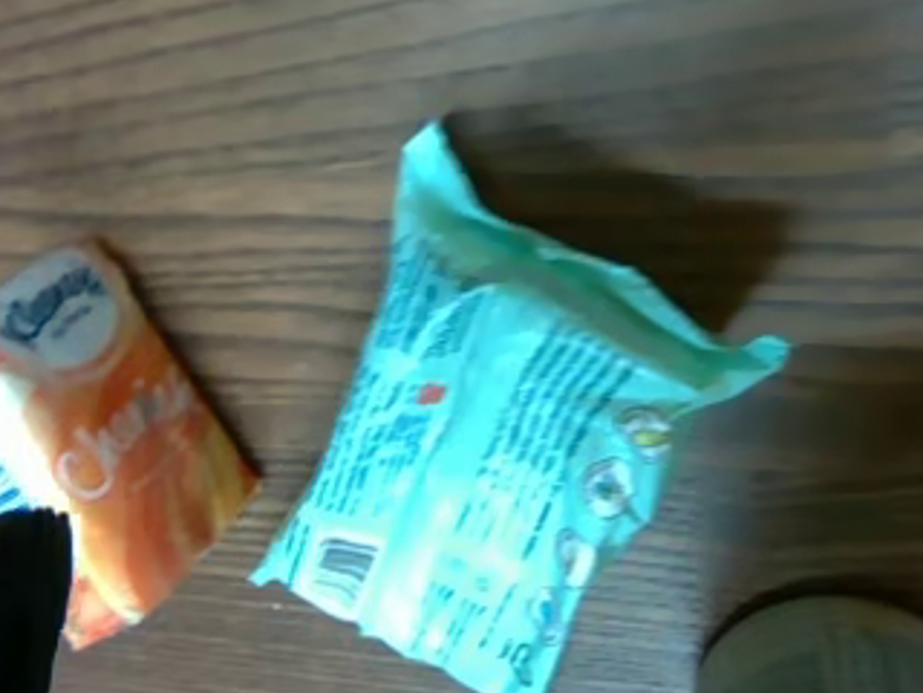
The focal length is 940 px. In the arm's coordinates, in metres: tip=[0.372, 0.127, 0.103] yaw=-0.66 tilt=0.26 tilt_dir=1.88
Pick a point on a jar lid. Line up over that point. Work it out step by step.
Jar lid: pixel (837, 674)
Going straight down, the gripper lands at: (609, 282)
Error right in the image ≈ 0.048 m
Error up in the image ≈ -0.074 m
Image right, in the arm's axes = (cos(yaw), sin(yaw)) = (cos(-0.66), sin(-0.66)) = (0.790, -0.613)
Image up, in the arm's axes = (-sin(yaw), cos(yaw)) = (0.613, 0.790)
Move = error right × image right + error up × image up = 0.048 × (0.790, -0.613) + (-0.074) × (0.613, 0.790) = (-0.007, -0.088) m
Target = tip + move = (0.372, 0.127) + (-0.007, -0.088) = (0.365, 0.039) m
Distance to move = √((-0.007)² + (-0.088)²) = 0.088 m
Lined up before moving (within 0.02 m)? 0.088 ≥ 0.02, so no
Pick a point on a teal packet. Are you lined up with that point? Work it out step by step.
Teal packet: pixel (520, 425)
Going straight down, the gripper lands at: (609, 282)
Error right in the image ≈ -0.017 m
Error up in the image ≈ -0.033 m
Image right, in the arm's axes = (cos(yaw), sin(yaw)) = (cos(-0.66), sin(-0.66)) = (0.790, -0.613)
Image up, in the arm's axes = (-sin(yaw), cos(yaw)) = (0.613, 0.790)
Move = error right × image right + error up × image up = -0.017 × (0.790, -0.613) + (-0.033) × (0.613, 0.790) = (-0.034, -0.016) m
Target = tip + move = (0.372, 0.127) + (-0.034, -0.016) = (0.338, 0.111) m
Distance to move = √((-0.034)² + (-0.016)²) = 0.038 m
Lined up (within 0.02 m)? 0.038 ≥ 0.02, so no
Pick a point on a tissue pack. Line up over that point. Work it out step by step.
Tissue pack: pixel (70, 440)
Going straight down, the gripper lands at: (609, 282)
Error right in the image ≈ -0.107 m
Error up in the image ≈ -0.037 m
Image right, in the arm's axes = (cos(yaw), sin(yaw)) = (cos(-0.66), sin(-0.66)) = (0.790, -0.613)
Image up, in the arm's axes = (-sin(yaw), cos(yaw)) = (0.613, 0.790)
Move = error right × image right + error up × image up = -0.107 × (0.790, -0.613) + (-0.037) × (0.613, 0.790) = (-0.107, 0.036) m
Target = tip + move = (0.372, 0.127) + (-0.107, 0.036) = (0.265, 0.163) m
Distance to move = √((-0.107)² + 0.036²) = 0.113 m
Lined up before moving (within 0.02 m)? 0.113 ≥ 0.02, so no
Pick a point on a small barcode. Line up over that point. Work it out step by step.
Small barcode: pixel (341, 567)
Going straight down, the gripper lands at: (609, 282)
Error right in the image ≈ -0.059 m
Error up in the image ≈ -0.075 m
Image right, in the arm's axes = (cos(yaw), sin(yaw)) = (cos(-0.66), sin(-0.66)) = (0.790, -0.613)
Image up, in the arm's axes = (-sin(yaw), cos(yaw)) = (0.613, 0.790)
Move = error right × image right + error up × image up = -0.059 × (0.790, -0.613) + (-0.075) × (0.613, 0.790) = (-0.093, -0.023) m
Target = tip + move = (0.372, 0.127) + (-0.093, -0.023) = (0.279, 0.104) m
Distance to move = √((-0.093)² + (-0.023)²) = 0.096 m
Lined up before moving (within 0.02 m)? 0.096 ≥ 0.02, so no
